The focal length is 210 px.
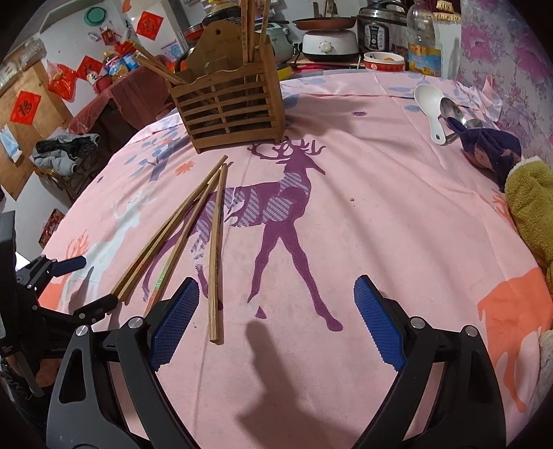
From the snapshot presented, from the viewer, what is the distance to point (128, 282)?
0.171 metres

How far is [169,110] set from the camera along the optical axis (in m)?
1.736

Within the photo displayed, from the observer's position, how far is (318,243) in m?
0.160

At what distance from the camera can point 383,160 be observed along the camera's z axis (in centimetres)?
20.2

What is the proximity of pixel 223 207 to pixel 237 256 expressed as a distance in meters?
0.067

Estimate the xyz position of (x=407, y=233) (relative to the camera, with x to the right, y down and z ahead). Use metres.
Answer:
(0.102, 0.010, 0.143)

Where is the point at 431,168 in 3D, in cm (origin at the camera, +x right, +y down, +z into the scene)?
(16.7, -5.6, 18.0)

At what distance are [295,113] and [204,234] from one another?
0.254 meters

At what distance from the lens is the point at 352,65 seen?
60.2 cm

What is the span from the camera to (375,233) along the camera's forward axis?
15.2 cm

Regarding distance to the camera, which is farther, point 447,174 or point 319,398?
point 447,174

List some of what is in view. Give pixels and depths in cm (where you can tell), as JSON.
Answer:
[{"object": "metal spoon", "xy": [456, 114]}, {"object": "pot", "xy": [376, 27]}, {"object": "holder", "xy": [227, 107], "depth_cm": 25.5}, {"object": "white spoon", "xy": [430, 103], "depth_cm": 26.4}, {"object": "bottle", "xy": [423, 45]}, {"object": "bowl", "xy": [384, 62], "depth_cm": 37.9}]

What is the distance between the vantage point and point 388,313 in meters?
0.073

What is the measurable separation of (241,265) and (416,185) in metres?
0.177

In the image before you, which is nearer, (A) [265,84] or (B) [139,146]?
(A) [265,84]

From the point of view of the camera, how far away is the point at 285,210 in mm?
190

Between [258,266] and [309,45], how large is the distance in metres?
0.842

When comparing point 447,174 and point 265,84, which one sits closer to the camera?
point 447,174
